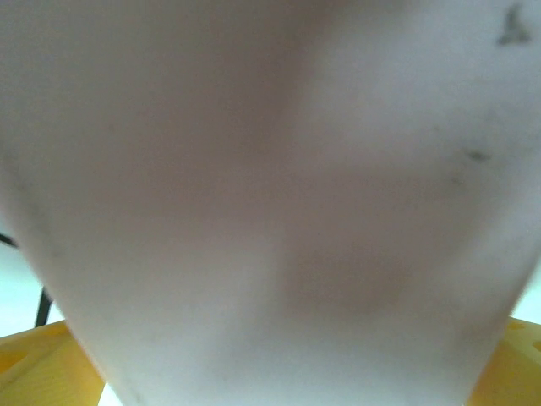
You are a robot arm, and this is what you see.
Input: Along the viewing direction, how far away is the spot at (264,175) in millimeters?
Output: 75 millimetres
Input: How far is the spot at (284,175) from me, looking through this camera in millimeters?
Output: 74 millimetres
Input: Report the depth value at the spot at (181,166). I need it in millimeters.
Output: 75 millimetres
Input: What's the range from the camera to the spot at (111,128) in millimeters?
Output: 73 millimetres
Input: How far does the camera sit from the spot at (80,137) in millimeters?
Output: 74 millimetres
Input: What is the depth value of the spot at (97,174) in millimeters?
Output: 76 millimetres
